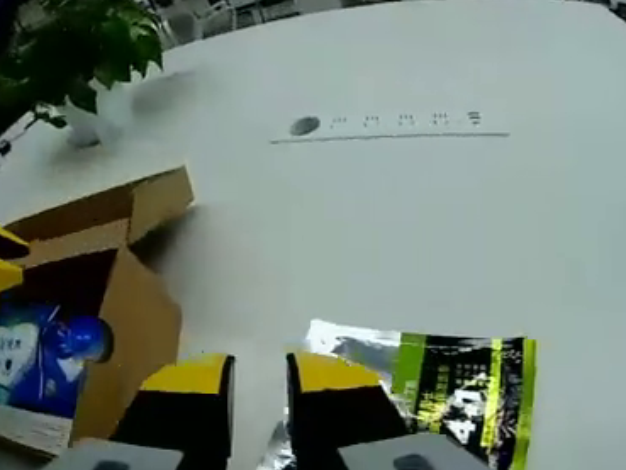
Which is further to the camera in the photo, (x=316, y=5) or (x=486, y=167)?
(x=316, y=5)

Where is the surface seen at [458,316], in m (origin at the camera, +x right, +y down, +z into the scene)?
(0.103, 0.058, 0.233)

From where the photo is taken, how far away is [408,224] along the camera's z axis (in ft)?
0.975

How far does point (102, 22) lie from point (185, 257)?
46.6 centimetres

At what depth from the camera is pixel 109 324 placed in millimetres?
191

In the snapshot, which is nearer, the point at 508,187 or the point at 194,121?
the point at 508,187

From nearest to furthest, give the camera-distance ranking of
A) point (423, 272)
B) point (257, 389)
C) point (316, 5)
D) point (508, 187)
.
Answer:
point (257, 389) < point (423, 272) < point (508, 187) < point (316, 5)

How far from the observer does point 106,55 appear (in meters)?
0.490

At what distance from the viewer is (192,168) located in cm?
44.3

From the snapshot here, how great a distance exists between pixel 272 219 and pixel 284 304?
0.320ft

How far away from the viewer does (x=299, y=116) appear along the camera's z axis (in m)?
0.462

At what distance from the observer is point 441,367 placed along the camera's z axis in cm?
21.1

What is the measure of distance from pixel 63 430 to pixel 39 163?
0.768m

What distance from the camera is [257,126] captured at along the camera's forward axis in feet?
1.551

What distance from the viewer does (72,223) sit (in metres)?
0.383

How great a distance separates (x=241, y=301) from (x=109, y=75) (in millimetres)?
488

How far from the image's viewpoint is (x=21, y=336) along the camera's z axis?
0.255 metres

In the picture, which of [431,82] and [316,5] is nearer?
[431,82]

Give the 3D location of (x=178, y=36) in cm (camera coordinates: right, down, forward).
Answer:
(-176.2, -269.7, 406.3)

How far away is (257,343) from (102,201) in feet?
0.876

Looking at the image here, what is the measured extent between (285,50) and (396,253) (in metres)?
0.565

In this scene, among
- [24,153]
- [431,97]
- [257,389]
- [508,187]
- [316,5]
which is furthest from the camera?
[316,5]

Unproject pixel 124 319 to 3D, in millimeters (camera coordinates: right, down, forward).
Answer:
(-120, 59, 206)
